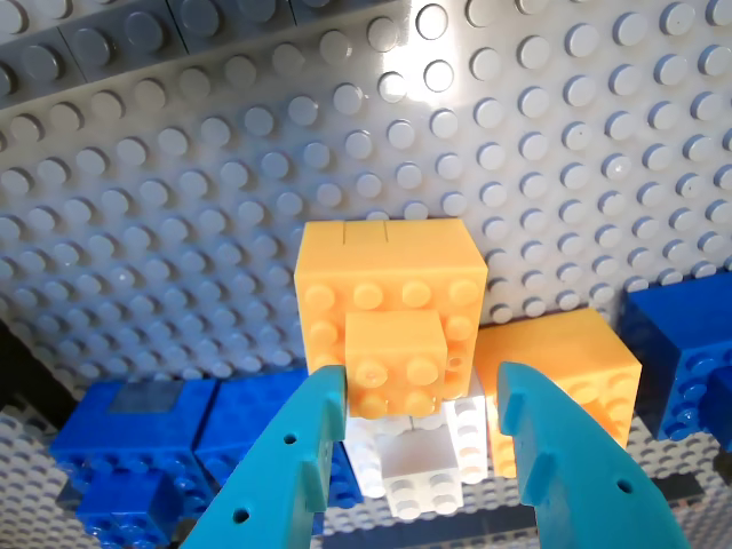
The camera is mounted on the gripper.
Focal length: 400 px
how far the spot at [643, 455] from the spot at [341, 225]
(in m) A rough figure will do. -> 0.14 m
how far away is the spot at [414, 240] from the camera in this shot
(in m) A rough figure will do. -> 0.07 m
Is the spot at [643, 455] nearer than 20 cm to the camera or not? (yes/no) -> yes
